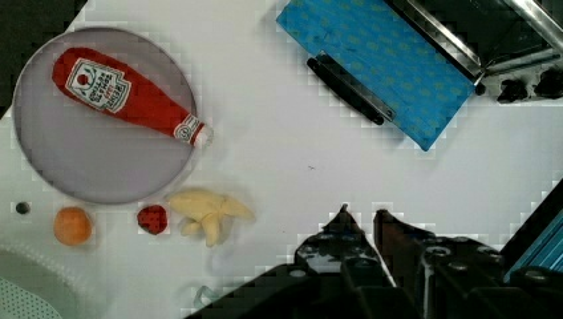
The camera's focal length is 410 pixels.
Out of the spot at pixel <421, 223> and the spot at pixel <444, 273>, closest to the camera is the spot at pixel <444, 273>.
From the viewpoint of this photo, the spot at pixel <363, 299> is 8.3 cm away.
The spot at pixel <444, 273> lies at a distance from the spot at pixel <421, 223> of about 46.6 cm.
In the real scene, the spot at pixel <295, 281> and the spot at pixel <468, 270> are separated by 4.8 cm, point to point.
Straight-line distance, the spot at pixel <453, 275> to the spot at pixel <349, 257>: 3.0 cm.
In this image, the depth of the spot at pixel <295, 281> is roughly 10.3 cm.
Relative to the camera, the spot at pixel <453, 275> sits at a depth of 11.7 cm.
